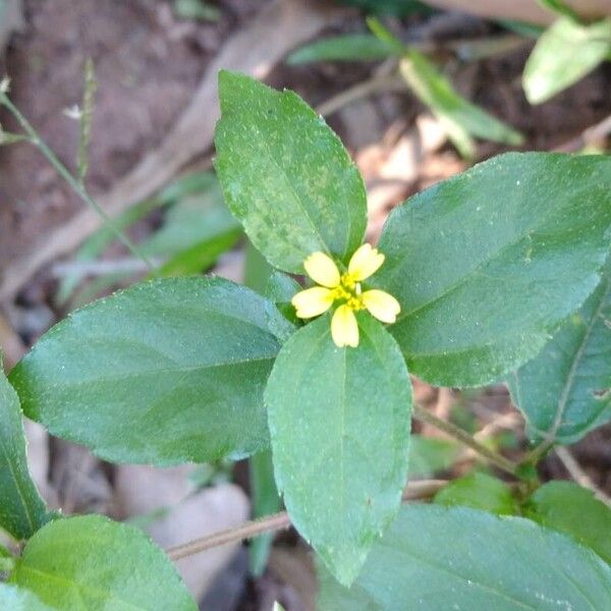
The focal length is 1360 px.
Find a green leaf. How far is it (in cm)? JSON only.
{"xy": [158, 372], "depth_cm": 20.8}
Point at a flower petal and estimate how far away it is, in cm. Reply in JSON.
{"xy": [344, 327], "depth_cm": 19.4}
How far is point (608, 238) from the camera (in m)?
0.193
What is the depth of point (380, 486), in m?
0.190
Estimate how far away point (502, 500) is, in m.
0.235
